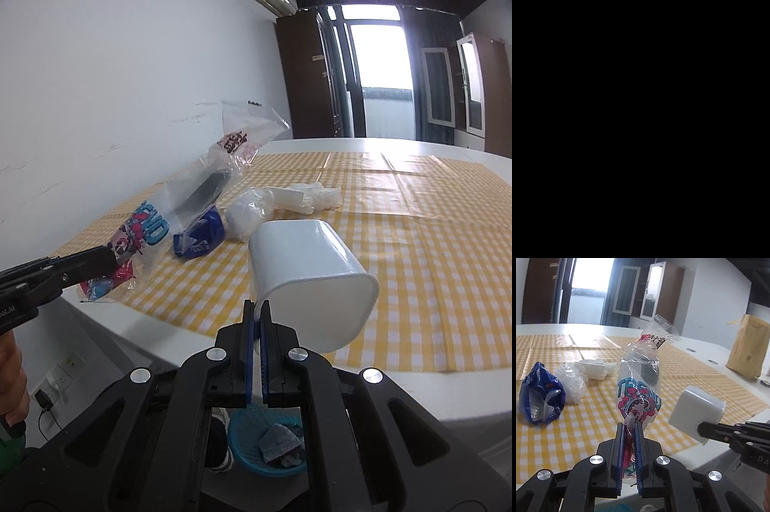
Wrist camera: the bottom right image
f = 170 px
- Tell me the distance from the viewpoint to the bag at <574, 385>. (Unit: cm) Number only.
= 31
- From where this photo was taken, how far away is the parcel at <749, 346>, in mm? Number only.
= 742
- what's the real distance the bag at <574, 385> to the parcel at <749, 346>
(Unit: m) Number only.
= 0.84
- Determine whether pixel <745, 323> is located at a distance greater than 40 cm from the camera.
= Yes.
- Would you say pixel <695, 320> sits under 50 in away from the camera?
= No.
